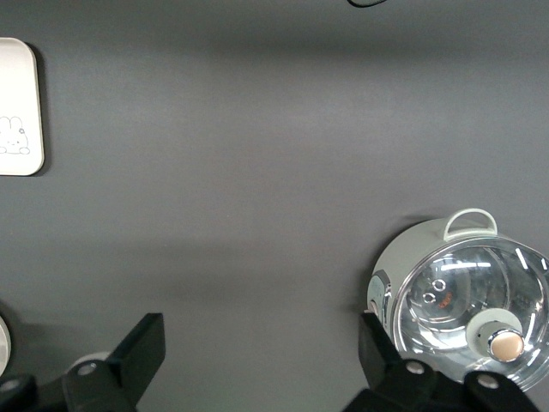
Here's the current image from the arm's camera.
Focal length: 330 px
Give me the depth of the surface at (232, 191).
=> 56.6 centimetres
camera to the surface at (14, 118) distance pls
=> 56.3 centimetres
Along the viewing direction, how far away is the surface at (375, 189)?
=> 55.9 centimetres
So how far away from us is the surface at (377, 147) in this picture?
=> 54.9 centimetres
Along the viewing direction, how far away is the surface at (187, 84)?
=> 54.1 centimetres
What is the distance between the surface at (83, 266) and the surface at (14, 118), measured point to point?
=> 28.1 centimetres
Give me the range from the camera to the surface at (490, 196).
=> 55.2 centimetres
Could you estimate how far the surface at (83, 266) is from the camera?
=> 59.4 centimetres
